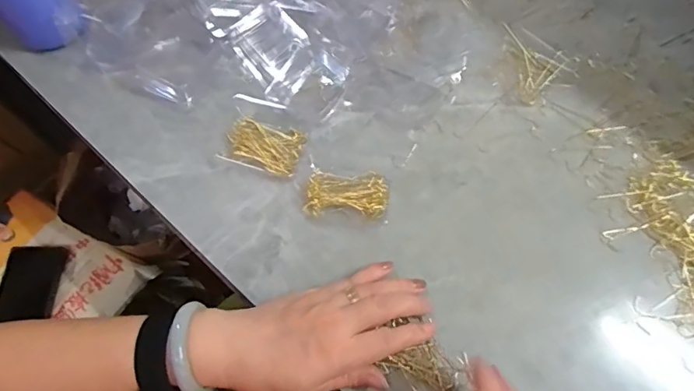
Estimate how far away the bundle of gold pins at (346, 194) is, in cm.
40.9
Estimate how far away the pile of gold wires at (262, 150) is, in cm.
43.3
